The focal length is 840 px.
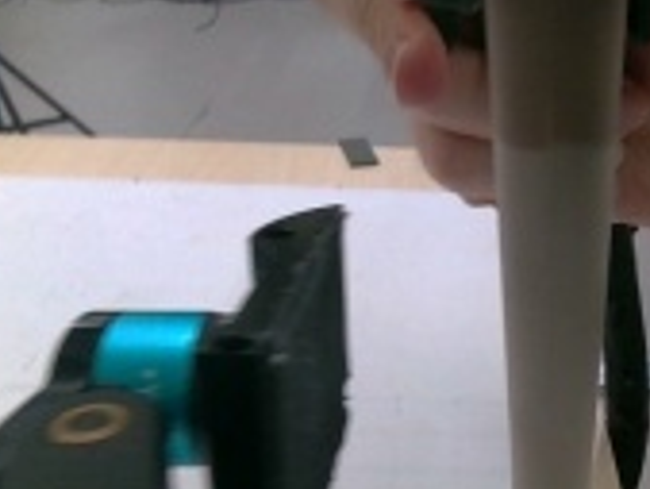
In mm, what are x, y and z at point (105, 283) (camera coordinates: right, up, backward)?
(-108, -19, -444)

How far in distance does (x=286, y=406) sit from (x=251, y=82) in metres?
2.503

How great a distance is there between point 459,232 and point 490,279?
51 millimetres

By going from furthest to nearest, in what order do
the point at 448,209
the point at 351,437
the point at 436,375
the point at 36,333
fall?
the point at 448,209, the point at 36,333, the point at 436,375, the point at 351,437

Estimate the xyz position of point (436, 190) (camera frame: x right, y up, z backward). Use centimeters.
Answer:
(7.3, 3.5, -53.2)

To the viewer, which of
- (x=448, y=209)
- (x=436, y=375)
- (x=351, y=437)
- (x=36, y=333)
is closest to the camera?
(x=351, y=437)

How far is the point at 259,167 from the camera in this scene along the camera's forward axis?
56.9 cm

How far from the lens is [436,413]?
0.348 meters

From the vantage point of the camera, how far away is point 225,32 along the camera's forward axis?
2.976 metres

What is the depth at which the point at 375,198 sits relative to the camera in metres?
0.517

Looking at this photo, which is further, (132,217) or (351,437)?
(132,217)

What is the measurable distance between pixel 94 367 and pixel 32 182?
0.485 m

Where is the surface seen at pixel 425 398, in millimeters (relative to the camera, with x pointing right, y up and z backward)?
(44, -66, -358)

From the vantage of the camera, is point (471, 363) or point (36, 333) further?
point (36, 333)

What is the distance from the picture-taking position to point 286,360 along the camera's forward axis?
0.081m

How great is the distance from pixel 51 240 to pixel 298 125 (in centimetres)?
180.5

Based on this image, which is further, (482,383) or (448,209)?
(448,209)

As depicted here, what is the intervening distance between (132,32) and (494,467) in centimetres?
286.4

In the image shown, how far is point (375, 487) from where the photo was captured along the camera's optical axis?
0.316 m

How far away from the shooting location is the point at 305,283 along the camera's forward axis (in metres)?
0.092

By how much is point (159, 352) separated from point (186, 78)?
2566 millimetres

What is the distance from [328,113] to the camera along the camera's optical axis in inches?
91.63

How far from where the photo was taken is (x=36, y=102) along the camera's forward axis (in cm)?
223.3
